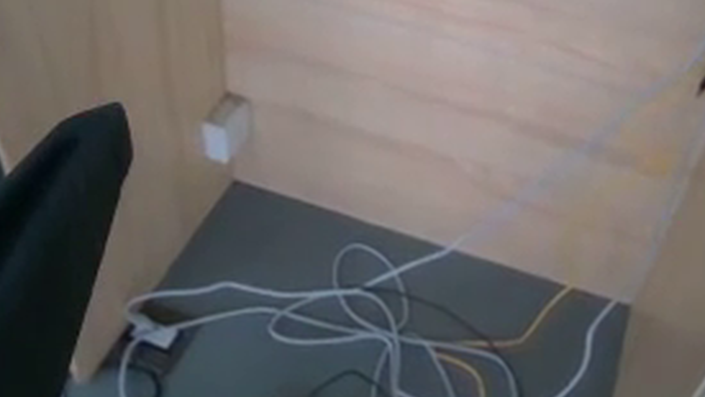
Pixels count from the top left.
what depth is the surface at [393, 6] at
In cm, please. Just the number.
=> 117
Can you measure the surface at [344, 221] to the surface at [503, 336], in cm? Just the number.
=> 34
Range to the surface at [503, 336], in cm? Just the number.
=> 134
